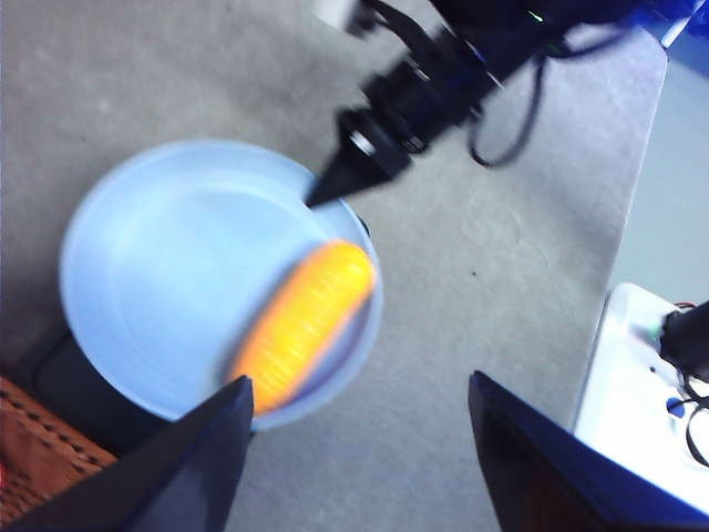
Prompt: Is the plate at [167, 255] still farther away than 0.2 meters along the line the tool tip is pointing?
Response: yes

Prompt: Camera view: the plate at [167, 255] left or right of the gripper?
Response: left

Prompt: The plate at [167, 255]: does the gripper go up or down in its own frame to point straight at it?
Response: down

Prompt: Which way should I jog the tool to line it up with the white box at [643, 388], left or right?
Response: right

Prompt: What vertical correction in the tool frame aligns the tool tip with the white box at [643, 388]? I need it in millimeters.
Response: down 195 millimeters

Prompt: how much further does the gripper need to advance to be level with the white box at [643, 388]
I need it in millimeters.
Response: 288 millimeters

